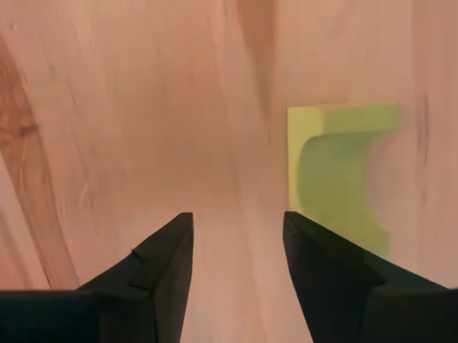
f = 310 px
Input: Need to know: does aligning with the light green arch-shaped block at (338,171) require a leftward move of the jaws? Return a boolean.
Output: false
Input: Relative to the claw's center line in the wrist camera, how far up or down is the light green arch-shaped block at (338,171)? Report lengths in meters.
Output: I'd say 0.008 metres up.
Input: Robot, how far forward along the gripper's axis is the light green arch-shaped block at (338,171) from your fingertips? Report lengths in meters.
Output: Estimated 0.037 metres.
